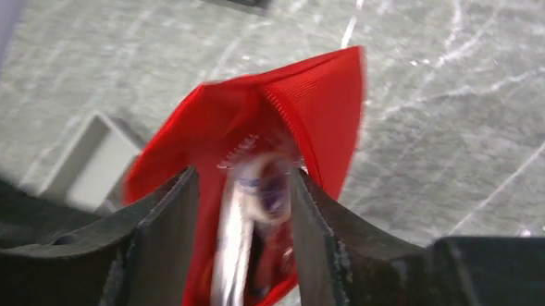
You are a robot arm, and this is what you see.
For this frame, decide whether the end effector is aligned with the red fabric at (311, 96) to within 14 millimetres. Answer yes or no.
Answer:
no
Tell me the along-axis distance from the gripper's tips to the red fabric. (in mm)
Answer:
36 millimetres
